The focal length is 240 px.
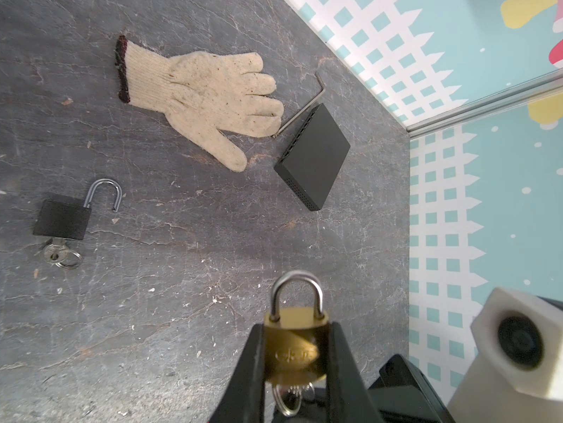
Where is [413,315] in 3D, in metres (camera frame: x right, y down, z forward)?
(0.358, 0.262, 0.629)

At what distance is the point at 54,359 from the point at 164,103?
0.248 metres

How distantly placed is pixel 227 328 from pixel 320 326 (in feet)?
0.829

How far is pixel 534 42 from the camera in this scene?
451 millimetres

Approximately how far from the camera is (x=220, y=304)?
0.302 m

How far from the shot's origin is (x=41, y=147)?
0.218 m

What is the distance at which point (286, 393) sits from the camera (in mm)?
85

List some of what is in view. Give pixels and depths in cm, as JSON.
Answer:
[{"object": "black padlock", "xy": [61, 219], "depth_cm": 21.3}, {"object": "Allen key", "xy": [307, 106], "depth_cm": 42.8}, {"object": "brass padlock", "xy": [295, 353], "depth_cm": 8.0}]

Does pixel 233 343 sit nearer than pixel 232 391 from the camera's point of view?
No

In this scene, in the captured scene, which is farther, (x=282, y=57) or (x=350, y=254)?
(x=350, y=254)

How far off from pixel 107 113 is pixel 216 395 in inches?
12.47

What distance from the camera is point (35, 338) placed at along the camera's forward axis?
0.677ft

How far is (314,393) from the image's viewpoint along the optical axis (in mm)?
115

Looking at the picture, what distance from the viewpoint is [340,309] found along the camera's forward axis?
1.433 feet

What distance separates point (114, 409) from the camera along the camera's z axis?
0.233m

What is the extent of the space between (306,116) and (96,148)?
1.034 feet

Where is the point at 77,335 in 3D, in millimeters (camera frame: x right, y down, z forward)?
(-181, 102, 222)
